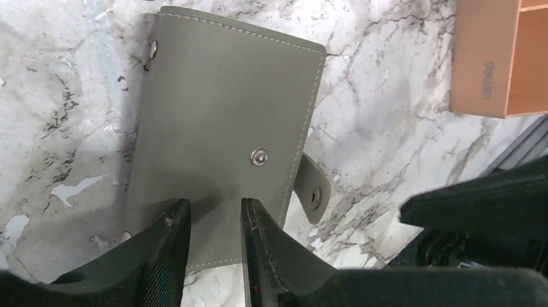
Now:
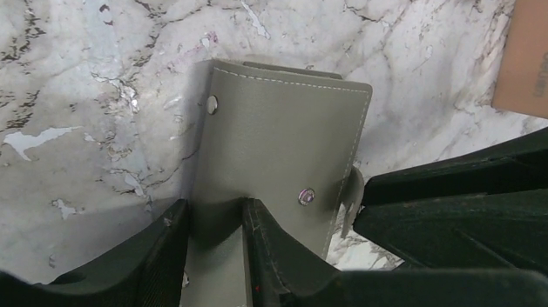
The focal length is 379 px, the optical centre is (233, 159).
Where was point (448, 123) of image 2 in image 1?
[413, 130]
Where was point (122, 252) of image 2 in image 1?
on the gripper
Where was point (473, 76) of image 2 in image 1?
[429, 88]
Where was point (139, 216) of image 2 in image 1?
hidden
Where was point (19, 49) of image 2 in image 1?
[60, 119]
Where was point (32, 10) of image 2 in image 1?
[68, 88]
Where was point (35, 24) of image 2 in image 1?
[70, 99]
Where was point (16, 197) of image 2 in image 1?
[63, 238]
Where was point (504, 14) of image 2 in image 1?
[447, 32]
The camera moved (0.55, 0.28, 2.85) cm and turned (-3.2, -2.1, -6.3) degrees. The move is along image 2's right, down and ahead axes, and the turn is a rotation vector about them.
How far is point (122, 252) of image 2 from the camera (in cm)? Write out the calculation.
Match in image 1: it moves with the camera, so can't triangulate
Estimated depth ≈ 9.0 cm
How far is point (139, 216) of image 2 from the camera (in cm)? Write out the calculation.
Match in image 1: hidden, so can't triangulate
Estimated depth ≈ 14.1 cm
